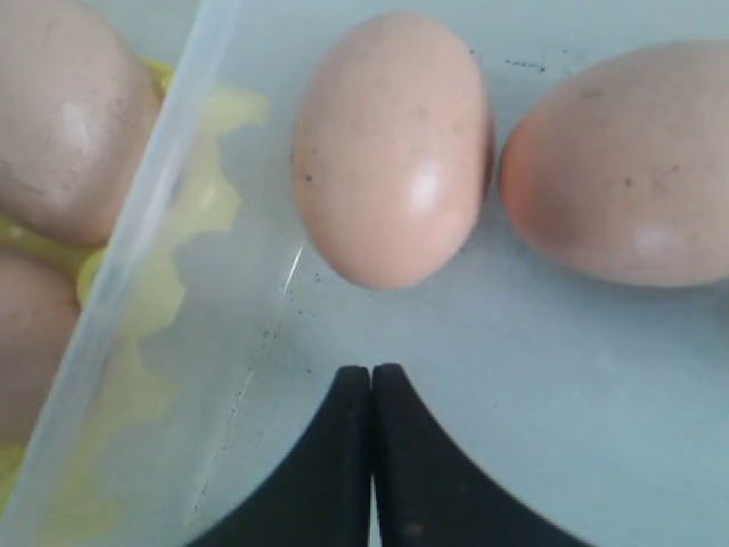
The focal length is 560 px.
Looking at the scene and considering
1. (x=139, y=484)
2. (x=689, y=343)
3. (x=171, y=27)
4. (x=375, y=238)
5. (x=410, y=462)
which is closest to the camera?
(x=410, y=462)

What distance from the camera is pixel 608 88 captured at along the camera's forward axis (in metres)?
0.092

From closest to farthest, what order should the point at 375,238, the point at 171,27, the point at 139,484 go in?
the point at 375,238, the point at 139,484, the point at 171,27

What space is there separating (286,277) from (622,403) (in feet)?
0.285

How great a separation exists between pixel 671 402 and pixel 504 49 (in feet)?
0.303

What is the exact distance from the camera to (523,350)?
0.134 meters

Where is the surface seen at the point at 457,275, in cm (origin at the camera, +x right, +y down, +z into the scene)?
(2.4, 0.6, 14.0)

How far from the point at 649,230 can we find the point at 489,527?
5.3 centimetres

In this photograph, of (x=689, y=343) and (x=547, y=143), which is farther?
(x=689, y=343)

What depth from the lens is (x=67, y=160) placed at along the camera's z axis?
0.108 metres

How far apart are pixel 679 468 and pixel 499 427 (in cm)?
3.8

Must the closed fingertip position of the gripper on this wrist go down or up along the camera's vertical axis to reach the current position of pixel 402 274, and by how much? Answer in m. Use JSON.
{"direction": "up", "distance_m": 0.029}

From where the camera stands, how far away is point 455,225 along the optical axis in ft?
0.343

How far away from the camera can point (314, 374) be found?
147mm

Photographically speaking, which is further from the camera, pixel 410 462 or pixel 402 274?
pixel 402 274

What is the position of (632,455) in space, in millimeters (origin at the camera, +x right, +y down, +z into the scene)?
(60, 45, 126)

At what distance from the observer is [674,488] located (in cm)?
12.3

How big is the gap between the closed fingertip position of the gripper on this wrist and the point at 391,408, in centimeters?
2.6

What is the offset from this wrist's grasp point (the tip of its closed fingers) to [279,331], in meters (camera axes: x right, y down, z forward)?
(-0.024, -0.012, 0.030)

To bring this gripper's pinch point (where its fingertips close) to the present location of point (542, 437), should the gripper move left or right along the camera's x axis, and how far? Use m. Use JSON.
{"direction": "right", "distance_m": 0.040}

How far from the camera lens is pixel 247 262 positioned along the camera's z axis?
0.493 ft

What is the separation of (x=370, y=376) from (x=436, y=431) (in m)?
0.024

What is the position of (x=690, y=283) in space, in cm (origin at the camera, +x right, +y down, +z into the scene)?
(5.5, 0.5, 9.5)

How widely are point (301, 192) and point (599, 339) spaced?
0.077 m

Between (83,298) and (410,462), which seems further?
(83,298)

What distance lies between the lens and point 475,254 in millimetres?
139

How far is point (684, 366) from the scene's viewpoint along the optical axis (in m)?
0.125
